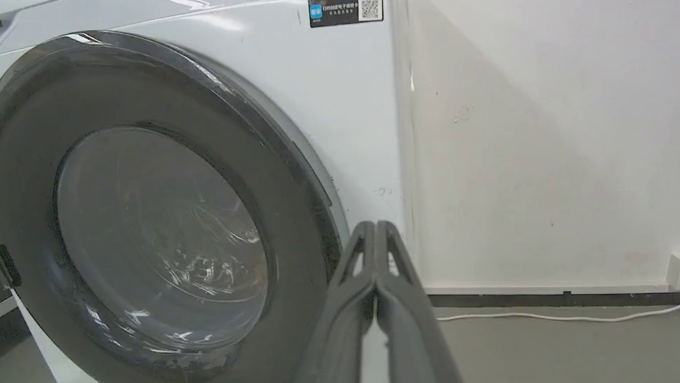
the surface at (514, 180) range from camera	83.0 cm.
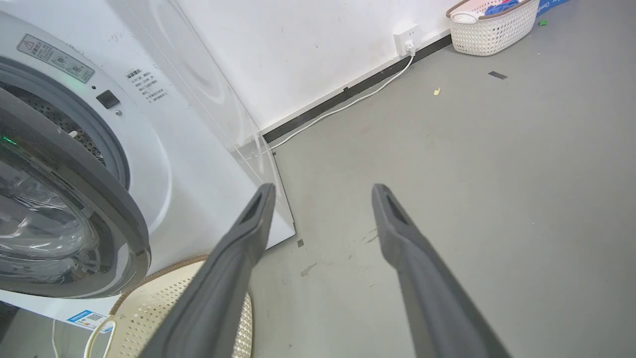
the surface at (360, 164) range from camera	76.1 cm.
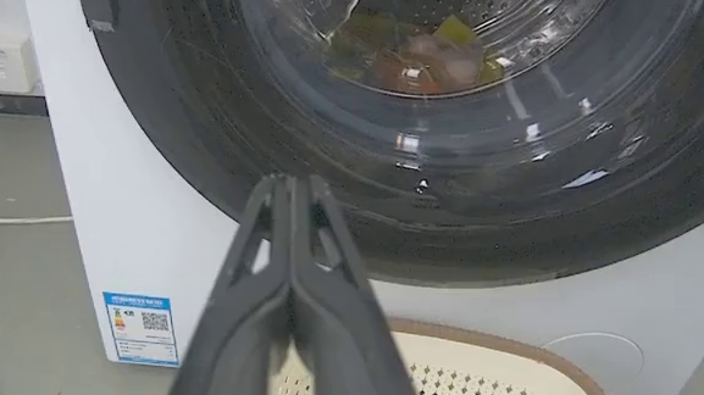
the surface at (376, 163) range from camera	47.4 cm.
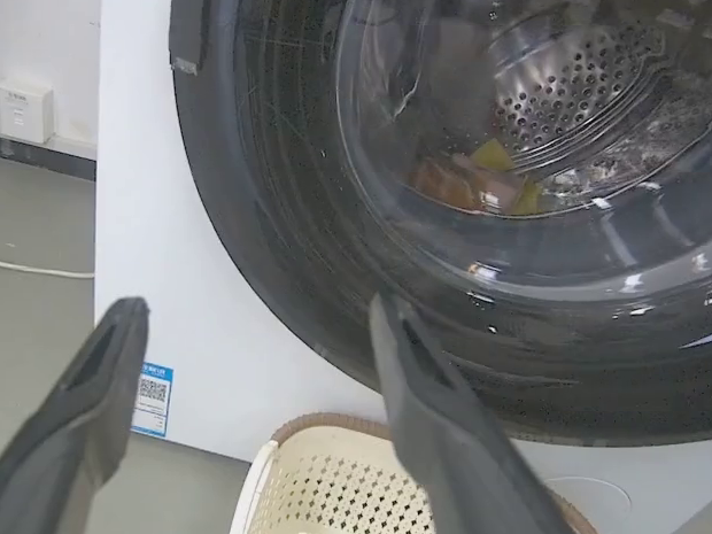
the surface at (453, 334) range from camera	43.4 cm.
